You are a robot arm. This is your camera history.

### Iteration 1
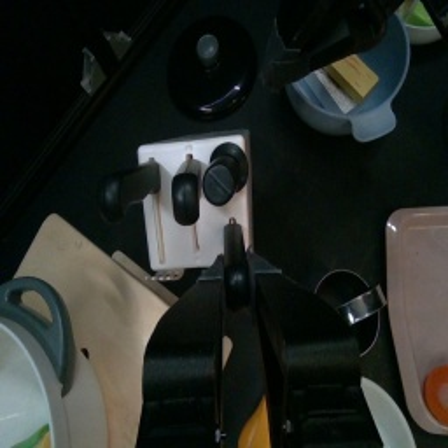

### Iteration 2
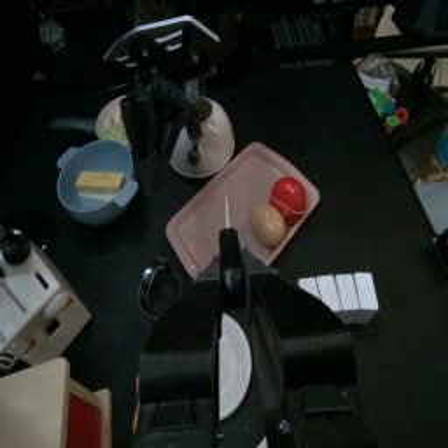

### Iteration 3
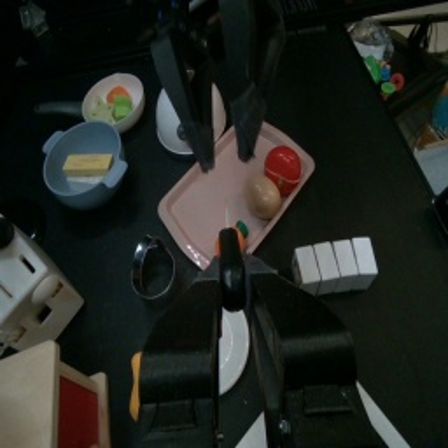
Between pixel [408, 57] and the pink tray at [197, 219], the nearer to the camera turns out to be the pink tray at [197, 219].
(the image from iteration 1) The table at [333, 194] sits 295 mm from the camera.
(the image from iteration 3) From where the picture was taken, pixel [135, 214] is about 429 mm away.
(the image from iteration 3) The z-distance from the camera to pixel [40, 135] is 526 mm.
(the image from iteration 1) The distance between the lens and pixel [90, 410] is 143 mm.
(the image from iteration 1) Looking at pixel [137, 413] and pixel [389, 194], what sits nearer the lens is pixel [137, 413].
